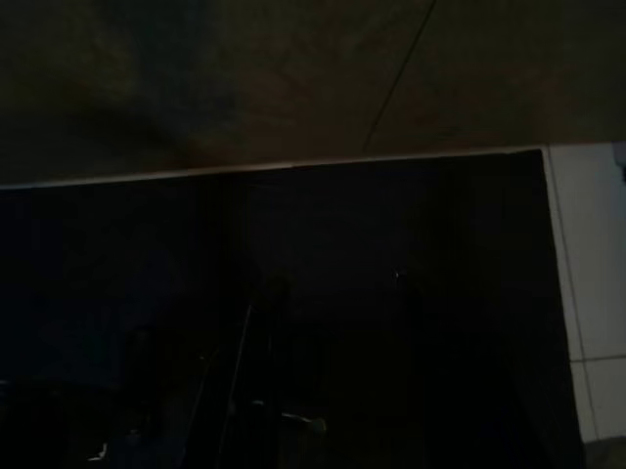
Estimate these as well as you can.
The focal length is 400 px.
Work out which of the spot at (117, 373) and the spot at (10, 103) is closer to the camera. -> spot at (10, 103)
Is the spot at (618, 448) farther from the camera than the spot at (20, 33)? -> yes
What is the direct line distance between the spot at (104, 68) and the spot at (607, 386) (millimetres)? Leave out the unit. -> 884
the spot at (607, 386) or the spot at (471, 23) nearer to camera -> spot at (471, 23)
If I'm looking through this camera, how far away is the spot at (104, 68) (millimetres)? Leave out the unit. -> 366
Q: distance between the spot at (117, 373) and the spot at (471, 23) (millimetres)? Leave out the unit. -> 694
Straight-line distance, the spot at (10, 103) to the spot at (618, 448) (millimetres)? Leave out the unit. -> 999
